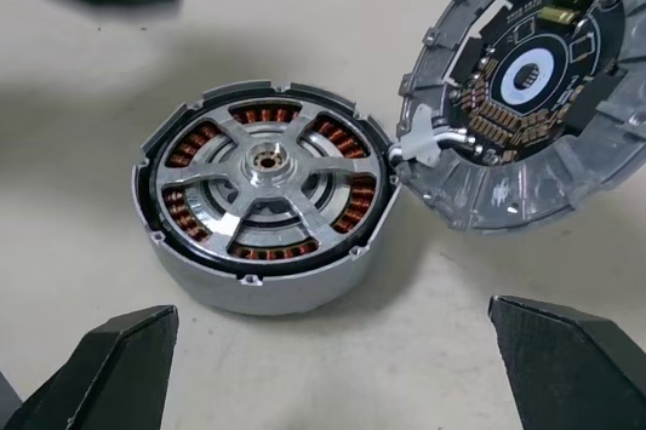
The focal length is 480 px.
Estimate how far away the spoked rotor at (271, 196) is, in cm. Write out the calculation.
Physical size ~ 8.7 cm
Edge pixels: (149, 231), (387, 164)
Apparent size = sqrt((387 - 149)**2 + (231 - 164)**2) = 247 px
Distance from the camera = focal length * physical size / apparent size = 480 * 8.7 / 247 = 16.9 cm
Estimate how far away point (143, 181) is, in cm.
16.5
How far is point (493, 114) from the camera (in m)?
0.14
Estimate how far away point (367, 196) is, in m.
0.17
